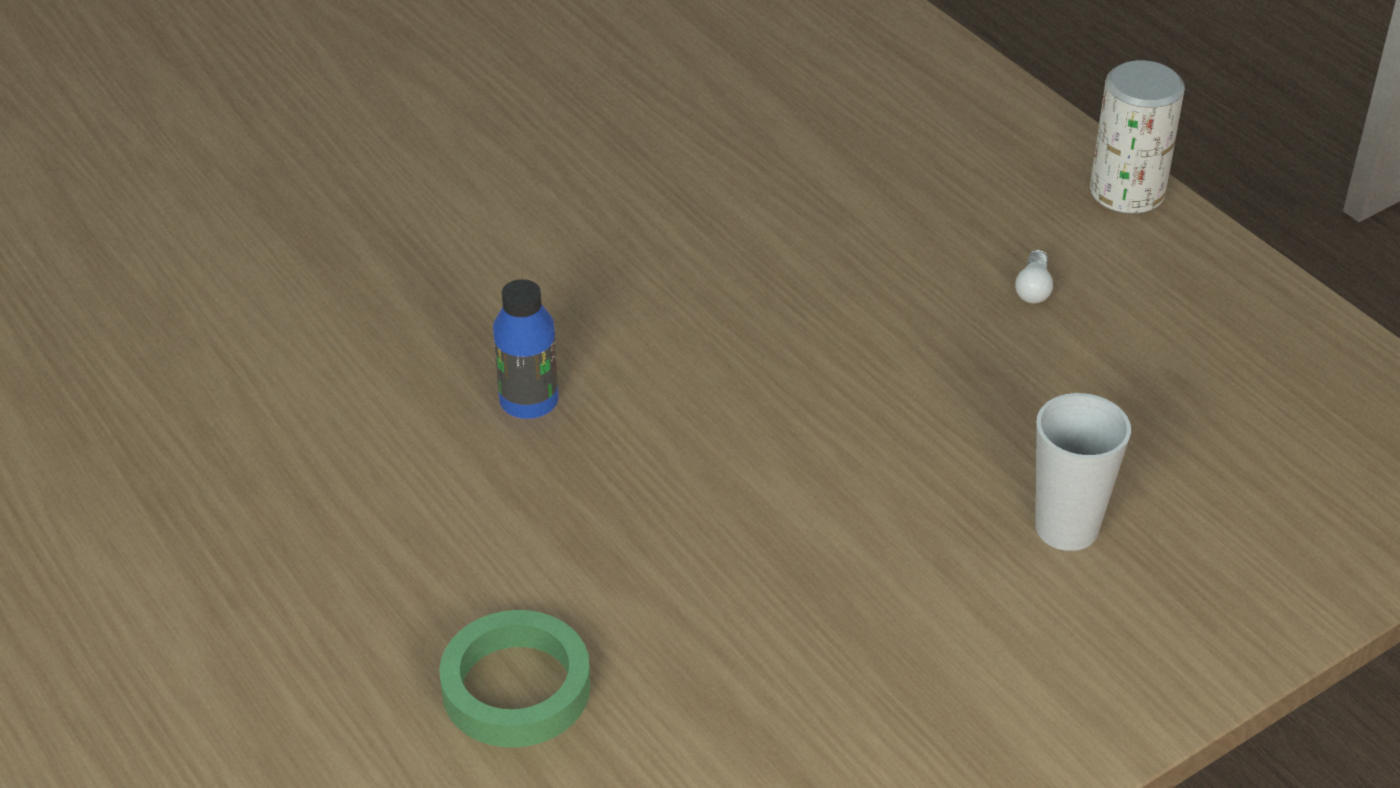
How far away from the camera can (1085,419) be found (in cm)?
163.8

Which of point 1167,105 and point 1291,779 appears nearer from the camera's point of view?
point 1167,105

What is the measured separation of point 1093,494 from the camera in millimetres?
1612

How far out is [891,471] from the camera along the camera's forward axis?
5.645ft

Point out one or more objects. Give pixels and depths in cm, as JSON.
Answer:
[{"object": "can", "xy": [1136, 136], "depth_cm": 189.0}]

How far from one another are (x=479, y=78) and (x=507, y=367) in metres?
0.466

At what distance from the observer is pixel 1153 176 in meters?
1.921

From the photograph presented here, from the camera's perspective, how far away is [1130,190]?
6.328 feet

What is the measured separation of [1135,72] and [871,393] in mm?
377

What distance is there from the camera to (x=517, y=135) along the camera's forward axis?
2.036m

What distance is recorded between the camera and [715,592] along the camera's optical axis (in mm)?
1630

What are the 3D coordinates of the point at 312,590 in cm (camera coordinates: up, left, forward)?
(-14.4, 28.4, 163.1)

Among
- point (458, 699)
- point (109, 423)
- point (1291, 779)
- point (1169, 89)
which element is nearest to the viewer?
point (458, 699)

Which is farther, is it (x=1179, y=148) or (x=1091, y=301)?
(x=1179, y=148)

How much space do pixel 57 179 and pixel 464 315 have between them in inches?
16.54

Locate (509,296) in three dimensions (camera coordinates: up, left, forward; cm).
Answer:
(7.4, 14.5, 170.0)

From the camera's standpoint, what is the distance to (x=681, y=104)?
2.071 m

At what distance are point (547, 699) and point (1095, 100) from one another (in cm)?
205.9
